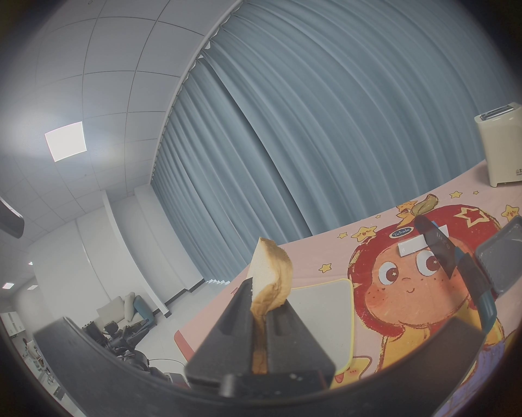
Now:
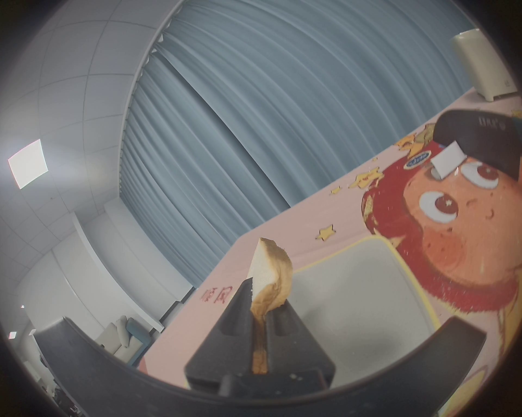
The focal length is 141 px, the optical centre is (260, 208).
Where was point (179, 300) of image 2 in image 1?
[188, 289]
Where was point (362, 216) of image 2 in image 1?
[348, 263]
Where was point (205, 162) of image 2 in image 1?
[240, 174]
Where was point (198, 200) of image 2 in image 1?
[227, 204]
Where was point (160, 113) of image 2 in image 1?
[204, 120]
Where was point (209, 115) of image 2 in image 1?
[250, 134]
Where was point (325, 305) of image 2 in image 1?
[312, 306]
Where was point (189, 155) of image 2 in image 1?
[226, 165]
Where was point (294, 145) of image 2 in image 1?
[321, 176]
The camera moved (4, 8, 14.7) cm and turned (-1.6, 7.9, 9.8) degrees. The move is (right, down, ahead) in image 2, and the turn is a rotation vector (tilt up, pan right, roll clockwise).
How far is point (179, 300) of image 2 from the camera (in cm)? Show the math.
Same point in image 1: (188, 289)
Lens distortion: too large to triangulate
Depth by eye: about 251.3 cm
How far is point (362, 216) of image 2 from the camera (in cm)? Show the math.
Same point in image 1: (348, 263)
Lens distortion: too large to triangulate
Depth by eye: about 18.2 cm
